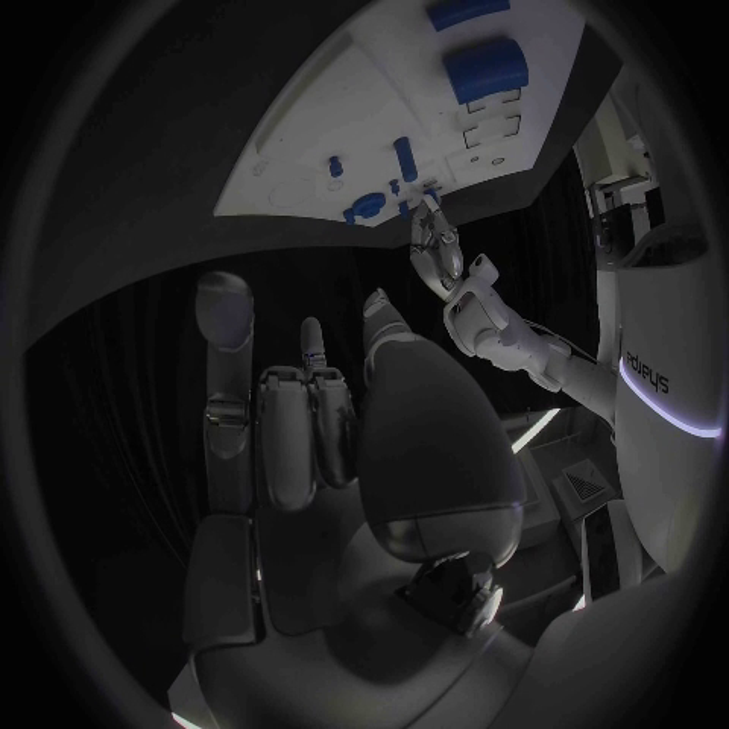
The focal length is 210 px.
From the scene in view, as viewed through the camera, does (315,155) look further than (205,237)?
No

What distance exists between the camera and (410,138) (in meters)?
0.162

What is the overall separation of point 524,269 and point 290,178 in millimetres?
1538

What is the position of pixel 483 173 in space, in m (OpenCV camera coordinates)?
(0.225, -0.276, 0.270)

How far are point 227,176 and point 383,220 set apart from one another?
382 mm

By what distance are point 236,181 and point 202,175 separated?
0.120ft

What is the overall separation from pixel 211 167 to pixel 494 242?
1447 mm

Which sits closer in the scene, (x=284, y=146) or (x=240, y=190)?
(x=284, y=146)

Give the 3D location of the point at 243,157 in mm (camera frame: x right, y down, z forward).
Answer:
(-107, -152, 133)

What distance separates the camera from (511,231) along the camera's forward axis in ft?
3.494

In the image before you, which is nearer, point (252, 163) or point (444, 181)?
point (252, 163)

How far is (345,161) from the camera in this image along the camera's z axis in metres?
0.180

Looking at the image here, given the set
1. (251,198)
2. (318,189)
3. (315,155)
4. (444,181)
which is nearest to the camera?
(315,155)

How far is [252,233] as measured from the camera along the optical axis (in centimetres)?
29.2

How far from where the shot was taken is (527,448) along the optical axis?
1889mm

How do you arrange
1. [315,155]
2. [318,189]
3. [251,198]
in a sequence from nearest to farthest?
[315,155], [251,198], [318,189]

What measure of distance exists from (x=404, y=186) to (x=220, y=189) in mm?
282

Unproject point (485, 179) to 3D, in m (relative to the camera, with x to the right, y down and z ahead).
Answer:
(0.249, -0.292, 0.298)

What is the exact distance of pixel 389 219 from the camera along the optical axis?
18.36 inches

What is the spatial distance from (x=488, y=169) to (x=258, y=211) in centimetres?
37.6

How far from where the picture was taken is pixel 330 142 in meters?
0.144

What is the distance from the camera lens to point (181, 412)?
2.247ft

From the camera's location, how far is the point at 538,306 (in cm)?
105.4
